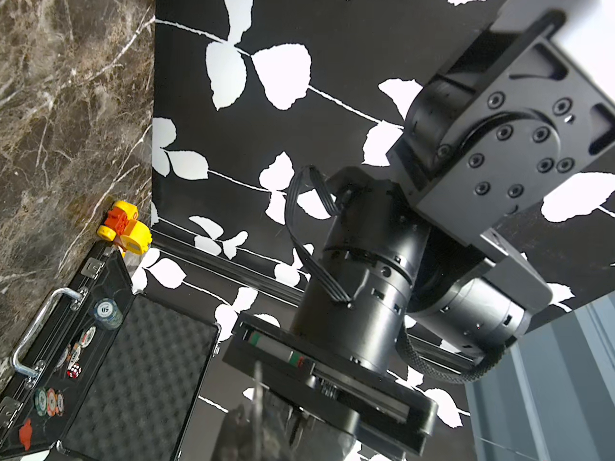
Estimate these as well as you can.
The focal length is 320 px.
**Question:** In this picture, how far from the camera is pixel (220, 225)? Give it in centimetres. Reply in plain English.
**Answer:** Maybe 76.2 cm.

**Question:** how far away is pixel (610, 217) from the camera in this shot
Give it in centimetres. Reply in plain English.
**Answer:** Estimated at 63.3 cm.

**Question:** Range to pixel (594, 270)? Give it in centimetres. Reply in plain English.
**Answer:** Close to 71.6 cm.

**Question:** At what distance from the camera does pixel (149, 333) appear? Give it in centimetres. Reply in plain English.
**Answer:** Maybe 61.9 cm.

**Question:** Compared to pixel (16, 95), how much farther from the lens is pixel (551, 234)? Give it in centimetres. Reply in plain English.
**Answer:** About 43.2 cm further away.

**Question:** how far between pixel (610, 217) and pixel (149, 333)
Give it in centimetres. Reply in plain English.
**Answer:** It's about 84.5 cm.

